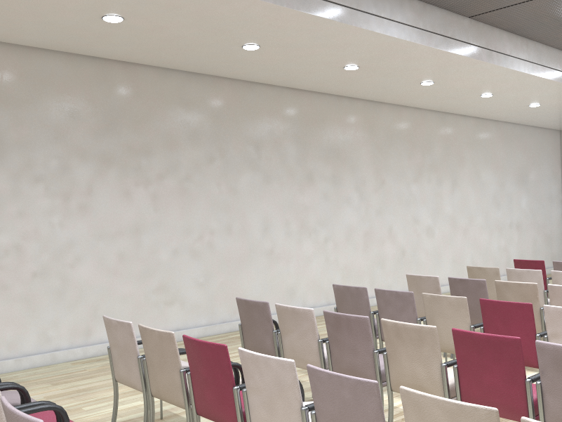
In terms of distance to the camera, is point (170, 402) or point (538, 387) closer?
point (538, 387)

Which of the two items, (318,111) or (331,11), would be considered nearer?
(331,11)

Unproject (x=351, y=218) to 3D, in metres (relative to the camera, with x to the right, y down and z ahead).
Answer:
(1.18, 0.12, 10.31)

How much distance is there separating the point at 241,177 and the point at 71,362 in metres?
3.33

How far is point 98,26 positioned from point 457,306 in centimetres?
430

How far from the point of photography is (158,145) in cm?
792

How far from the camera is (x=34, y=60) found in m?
6.90

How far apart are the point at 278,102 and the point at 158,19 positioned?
3522 millimetres

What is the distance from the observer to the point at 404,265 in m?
11.2

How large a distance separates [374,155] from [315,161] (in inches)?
56.7

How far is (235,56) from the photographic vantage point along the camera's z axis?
743cm

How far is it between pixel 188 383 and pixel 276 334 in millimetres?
1389

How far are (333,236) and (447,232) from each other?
10.5 ft

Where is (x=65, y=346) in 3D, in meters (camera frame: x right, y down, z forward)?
(-2.44, 1.53, 7.10)

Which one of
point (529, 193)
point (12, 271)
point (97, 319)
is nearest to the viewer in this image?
point (12, 271)

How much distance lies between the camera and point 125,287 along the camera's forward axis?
7593 mm

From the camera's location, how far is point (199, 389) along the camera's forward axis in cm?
380

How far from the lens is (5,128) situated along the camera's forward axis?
6.70 meters

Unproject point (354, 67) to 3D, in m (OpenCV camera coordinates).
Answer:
(0.96, -1.86, 8.06)

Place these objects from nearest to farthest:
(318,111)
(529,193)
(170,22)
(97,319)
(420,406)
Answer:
(420,406), (170,22), (97,319), (318,111), (529,193)

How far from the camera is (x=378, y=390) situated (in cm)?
270

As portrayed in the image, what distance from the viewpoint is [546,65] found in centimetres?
909

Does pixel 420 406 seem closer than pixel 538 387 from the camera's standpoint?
Yes
